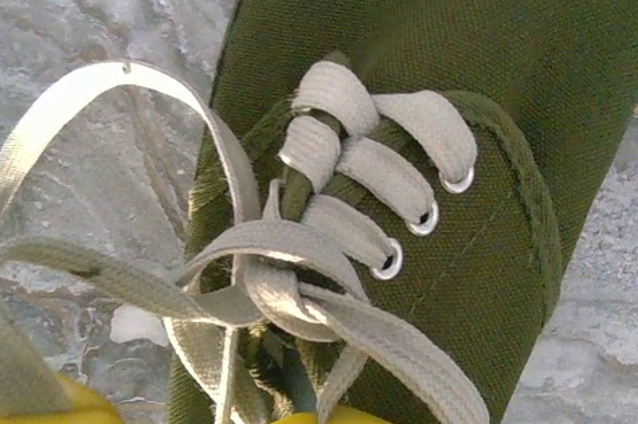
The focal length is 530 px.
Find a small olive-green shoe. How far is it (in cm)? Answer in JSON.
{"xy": [525, 19], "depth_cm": 10.8}
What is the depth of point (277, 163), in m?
0.129
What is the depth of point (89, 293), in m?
0.181
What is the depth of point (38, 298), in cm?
18.5
